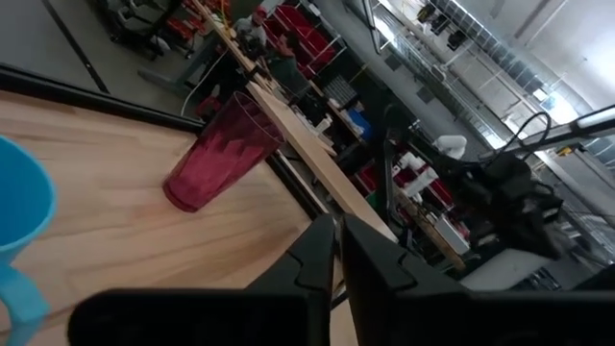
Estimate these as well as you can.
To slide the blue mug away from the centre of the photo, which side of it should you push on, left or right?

Right

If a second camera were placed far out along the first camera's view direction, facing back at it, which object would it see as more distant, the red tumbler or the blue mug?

The blue mug

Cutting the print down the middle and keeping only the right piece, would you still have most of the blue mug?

No

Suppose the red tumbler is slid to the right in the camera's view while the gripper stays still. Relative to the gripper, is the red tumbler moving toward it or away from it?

Toward it

